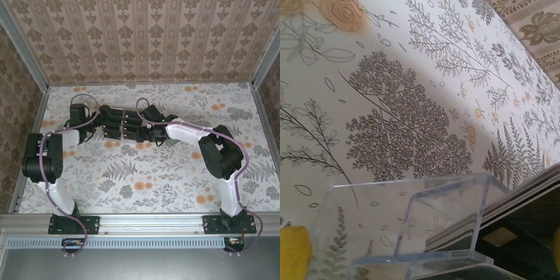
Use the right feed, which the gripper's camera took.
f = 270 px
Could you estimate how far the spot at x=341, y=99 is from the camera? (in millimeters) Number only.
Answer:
157
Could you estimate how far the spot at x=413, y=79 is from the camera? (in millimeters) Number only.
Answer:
201
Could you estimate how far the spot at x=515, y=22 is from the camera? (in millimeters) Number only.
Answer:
378
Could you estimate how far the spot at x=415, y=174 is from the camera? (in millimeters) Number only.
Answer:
187
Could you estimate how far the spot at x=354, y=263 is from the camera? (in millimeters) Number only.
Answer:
143
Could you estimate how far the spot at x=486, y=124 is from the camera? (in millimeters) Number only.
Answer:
264
